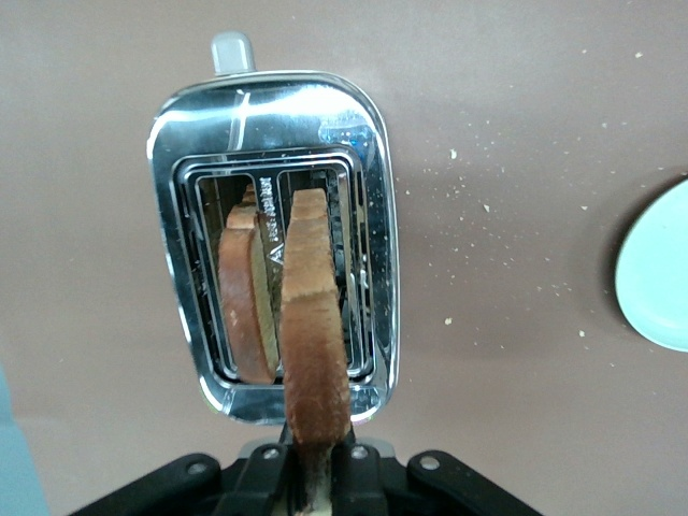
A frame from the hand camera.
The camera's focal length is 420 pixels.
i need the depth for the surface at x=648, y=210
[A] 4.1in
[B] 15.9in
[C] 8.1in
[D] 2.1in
[B]
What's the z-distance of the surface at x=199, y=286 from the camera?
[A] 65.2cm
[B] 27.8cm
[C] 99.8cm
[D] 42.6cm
[B]
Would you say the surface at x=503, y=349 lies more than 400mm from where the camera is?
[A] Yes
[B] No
[A]
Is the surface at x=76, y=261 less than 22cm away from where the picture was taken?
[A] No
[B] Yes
[A]
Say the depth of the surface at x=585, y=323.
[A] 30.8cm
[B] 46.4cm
[B]
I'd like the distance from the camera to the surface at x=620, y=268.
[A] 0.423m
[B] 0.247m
[A]
